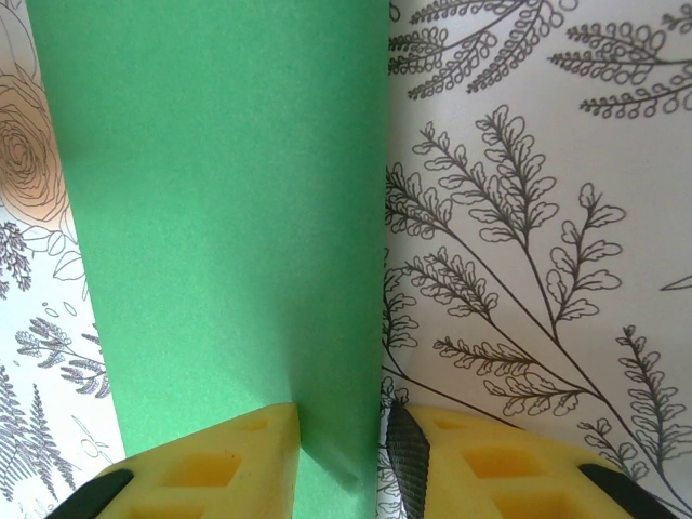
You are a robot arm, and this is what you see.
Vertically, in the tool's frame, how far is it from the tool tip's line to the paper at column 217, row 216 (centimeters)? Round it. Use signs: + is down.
-4
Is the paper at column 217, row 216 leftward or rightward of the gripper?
left
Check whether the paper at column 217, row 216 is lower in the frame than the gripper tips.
no
